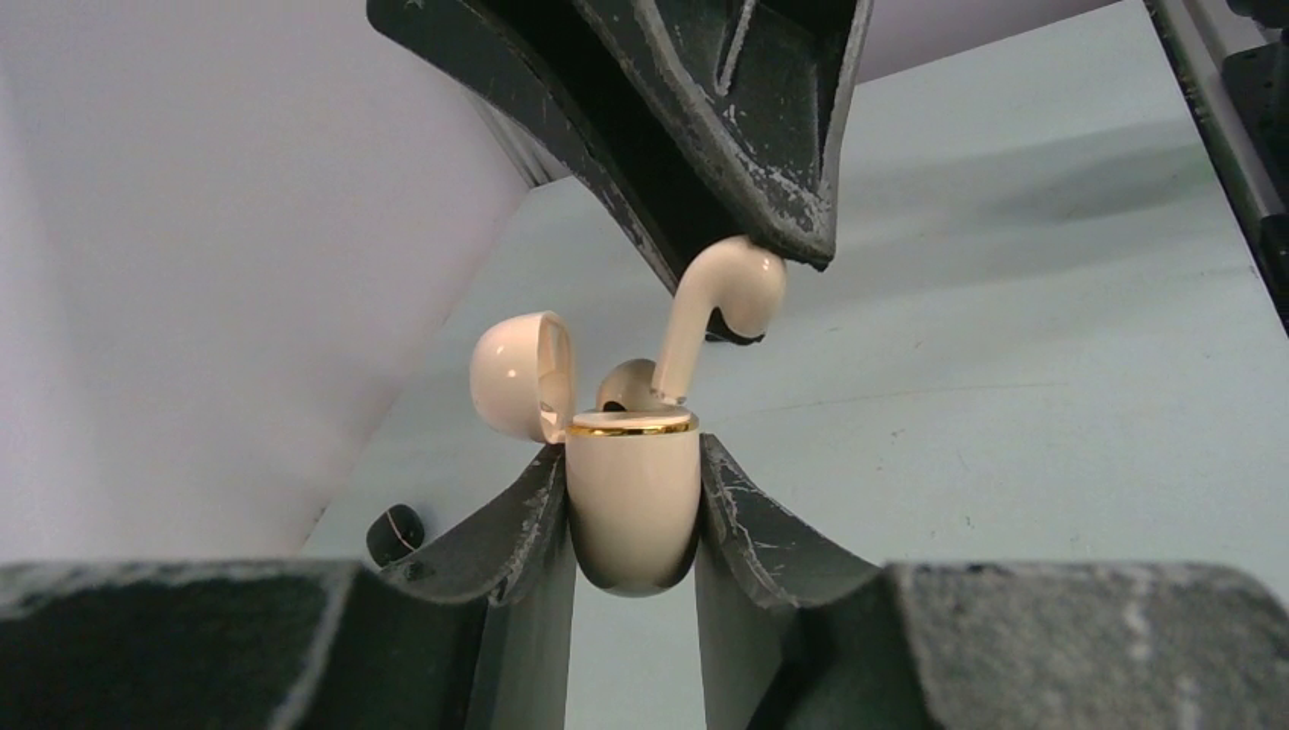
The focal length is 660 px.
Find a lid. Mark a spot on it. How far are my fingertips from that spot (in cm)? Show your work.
Where the fingertips would meet: pixel (642, 449), depth ≈ 14.9 cm
Lid: pixel (522, 364), depth ≈ 10.4 cm
Forward = object depth - fingertip depth = 10.4 - 14.9 = -4.5 cm
Right of the fingertips ≈ -1.8 cm
Down from the fingertips ≈ -1.9 cm
Straight-line distance = sqrt(forward^2 + right^2 + down^2) = sqrt((-4.5)^2 + (-1.8)^2 + (-1.9)^2) = 5.2 cm
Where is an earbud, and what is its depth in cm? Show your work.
Pixel: (736, 277)
Edge pixels: (664, 403), (758, 246)
Size in the image = sqrt((758 - 664)^2 + (403 - 246)^2) = 183 px
Physical size ≈ 3.0 cm
Depth = focal length * physical size / size in the image = 660 * 3.0 / 183 = 10.8 cm
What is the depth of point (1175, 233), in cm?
39.2
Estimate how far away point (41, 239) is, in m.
0.481
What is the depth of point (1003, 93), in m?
0.565
